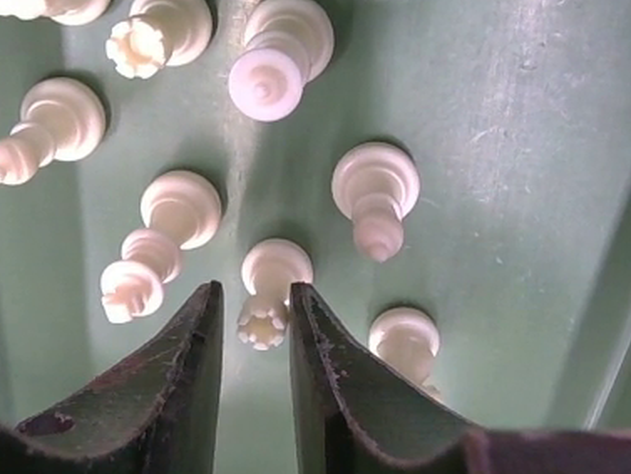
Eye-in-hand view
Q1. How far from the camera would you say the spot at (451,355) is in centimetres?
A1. ~17.8 cm

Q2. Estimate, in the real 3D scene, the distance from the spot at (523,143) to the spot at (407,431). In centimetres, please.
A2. ~9.3 cm

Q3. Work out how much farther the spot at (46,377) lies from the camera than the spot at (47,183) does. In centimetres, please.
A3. ~3.1 cm

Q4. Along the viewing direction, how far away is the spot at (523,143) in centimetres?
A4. ~14.8 cm

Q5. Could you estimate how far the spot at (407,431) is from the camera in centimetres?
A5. ~7.3 cm

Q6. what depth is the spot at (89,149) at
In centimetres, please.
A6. ~14.9 cm

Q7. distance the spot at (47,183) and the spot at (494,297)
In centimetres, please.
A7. ~11.6 cm

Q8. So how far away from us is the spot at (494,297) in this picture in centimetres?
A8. ~16.8 cm

